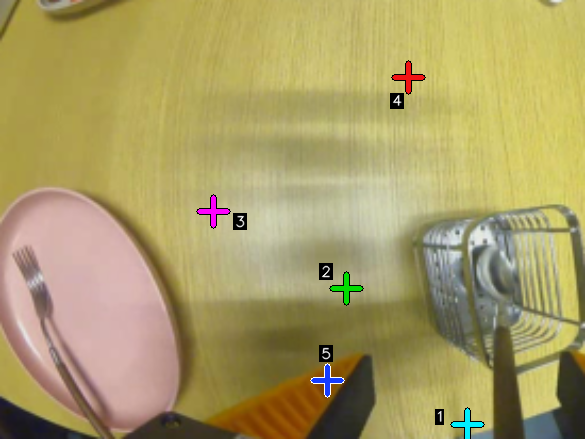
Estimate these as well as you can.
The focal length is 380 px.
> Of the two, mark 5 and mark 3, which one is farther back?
mark 3
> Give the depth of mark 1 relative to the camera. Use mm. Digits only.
263
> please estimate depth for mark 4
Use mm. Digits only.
282
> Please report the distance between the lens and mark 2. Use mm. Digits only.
277
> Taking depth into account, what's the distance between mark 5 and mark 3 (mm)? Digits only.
187
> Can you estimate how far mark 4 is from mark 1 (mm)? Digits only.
352
